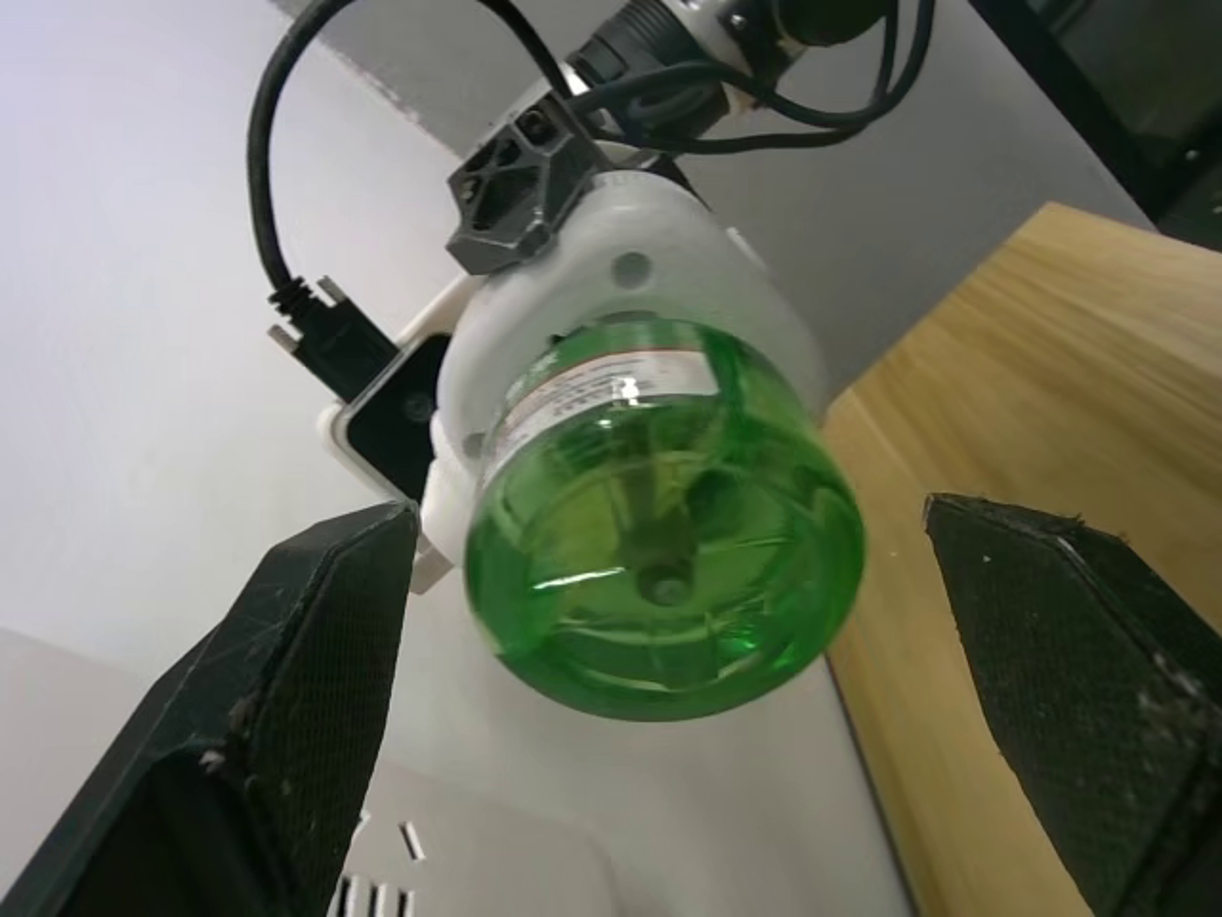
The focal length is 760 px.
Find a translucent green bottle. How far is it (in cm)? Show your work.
Pixel: (669, 545)
Edges: (633, 719), (708, 329)
Size in pixels = sqrt((708 - 633)^2 + (719 - 329)^2) = 397 px
Actual size: about 5.7 cm
Depth = focal length * actual size / size in pixels = 760 * 5.7 / 397 = 10.9 cm
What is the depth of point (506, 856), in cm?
19.2
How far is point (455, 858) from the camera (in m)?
0.179
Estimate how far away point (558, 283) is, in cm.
11.8
